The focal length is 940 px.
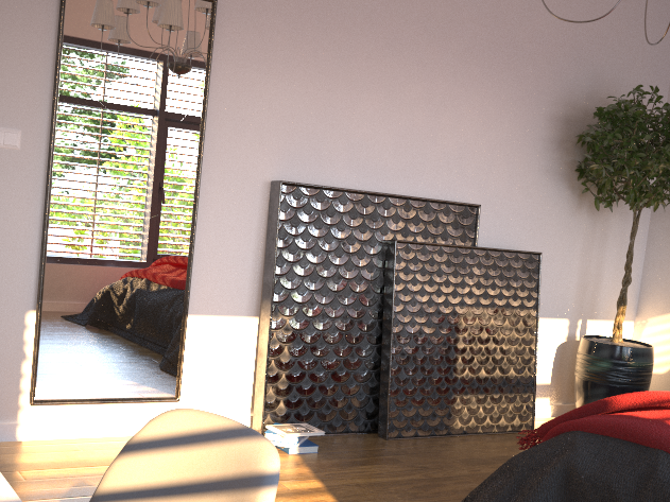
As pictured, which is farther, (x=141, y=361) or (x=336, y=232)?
(x=336, y=232)

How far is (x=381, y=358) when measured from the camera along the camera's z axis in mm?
4810

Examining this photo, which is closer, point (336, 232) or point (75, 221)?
point (75, 221)

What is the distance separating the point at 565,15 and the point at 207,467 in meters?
4.73

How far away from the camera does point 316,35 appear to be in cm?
461

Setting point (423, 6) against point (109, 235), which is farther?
point (423, 6)

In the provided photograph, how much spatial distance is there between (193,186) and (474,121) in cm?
168

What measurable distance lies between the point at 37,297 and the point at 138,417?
0.74 m

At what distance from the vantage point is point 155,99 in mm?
4219

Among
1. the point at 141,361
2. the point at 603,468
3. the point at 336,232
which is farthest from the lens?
the point at 336,232

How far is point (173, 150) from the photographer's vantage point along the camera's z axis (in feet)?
14.1

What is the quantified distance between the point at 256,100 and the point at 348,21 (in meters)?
0.64

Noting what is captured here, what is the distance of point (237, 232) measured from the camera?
4.50m

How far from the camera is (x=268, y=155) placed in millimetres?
4544

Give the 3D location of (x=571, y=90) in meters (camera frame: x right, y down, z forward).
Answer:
(1.39, -0.94, 5.52)

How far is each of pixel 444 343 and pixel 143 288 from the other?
5.32 feet

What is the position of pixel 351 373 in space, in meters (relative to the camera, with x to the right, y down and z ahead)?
(0.09, 0.62, 4.77)

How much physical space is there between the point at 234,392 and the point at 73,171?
4.29 ft

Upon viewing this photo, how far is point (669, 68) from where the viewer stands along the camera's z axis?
234 inches

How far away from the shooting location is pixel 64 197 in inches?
160

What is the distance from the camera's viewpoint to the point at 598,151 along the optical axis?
525cm

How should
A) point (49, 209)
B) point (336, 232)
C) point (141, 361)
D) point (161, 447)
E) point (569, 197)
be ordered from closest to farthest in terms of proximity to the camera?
point (161, 447) → point (49, 209) → point (141, 361) → point (336, 232) → point (569, 197)

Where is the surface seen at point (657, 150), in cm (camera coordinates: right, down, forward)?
(178, -56, 519)
